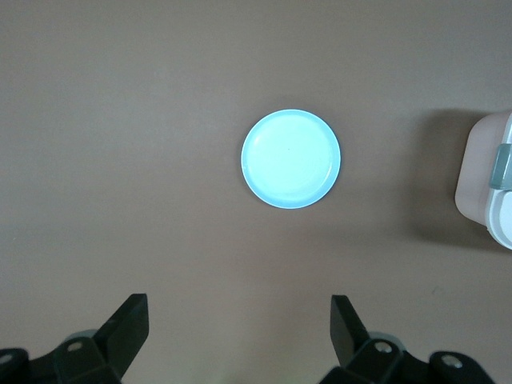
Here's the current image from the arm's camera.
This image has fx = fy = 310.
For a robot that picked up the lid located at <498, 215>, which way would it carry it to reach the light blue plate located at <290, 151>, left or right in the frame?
left

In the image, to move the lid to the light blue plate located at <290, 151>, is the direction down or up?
up

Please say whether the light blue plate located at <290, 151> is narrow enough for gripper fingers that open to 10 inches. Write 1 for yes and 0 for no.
1

